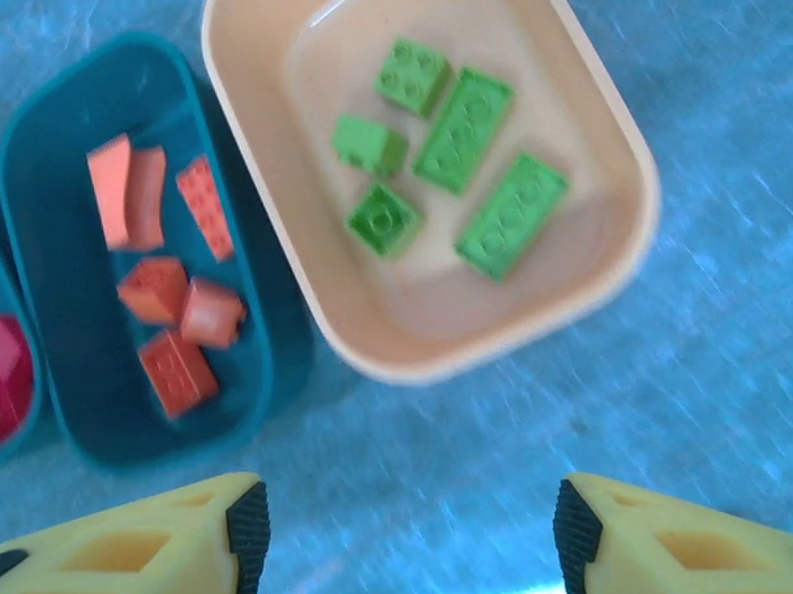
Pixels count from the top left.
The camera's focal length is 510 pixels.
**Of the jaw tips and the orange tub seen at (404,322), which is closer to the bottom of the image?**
The jaw tips are nearer the bottom of the image than the orange tub seen at (404,322).

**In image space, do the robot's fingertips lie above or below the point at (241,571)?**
The robot's fingertips appear above the point at (241,571) in the picture.

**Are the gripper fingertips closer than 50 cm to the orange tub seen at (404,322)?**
yep

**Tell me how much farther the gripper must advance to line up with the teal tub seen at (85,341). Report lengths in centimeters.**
Estimated 22.4 cm.

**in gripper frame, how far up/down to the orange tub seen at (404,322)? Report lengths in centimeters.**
The TCP, moving up or down in the tool frame to center on the orange tub seen at (404,322), needs to go 6.6 cm down.

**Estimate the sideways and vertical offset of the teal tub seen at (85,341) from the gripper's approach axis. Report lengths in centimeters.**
The alignment correction needed for the teal tub seen at (85,341) in the end effector's frame is 21.7 cm left and 9.8 cm down.

